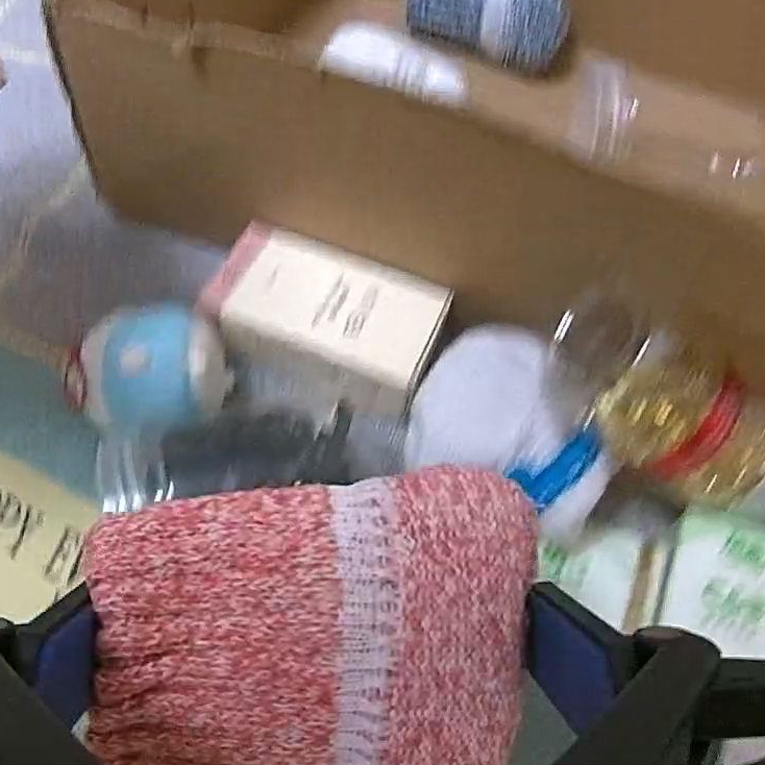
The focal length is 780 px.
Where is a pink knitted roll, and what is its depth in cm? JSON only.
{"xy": [311, 642], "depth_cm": 11.3}
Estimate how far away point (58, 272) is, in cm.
29.6
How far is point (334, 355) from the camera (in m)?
0.246
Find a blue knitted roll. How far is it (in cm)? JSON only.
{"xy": [496, 2], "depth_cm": 32.8}
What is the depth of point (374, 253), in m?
0.258
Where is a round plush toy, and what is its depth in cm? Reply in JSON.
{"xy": [148, 369], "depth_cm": 22.5}
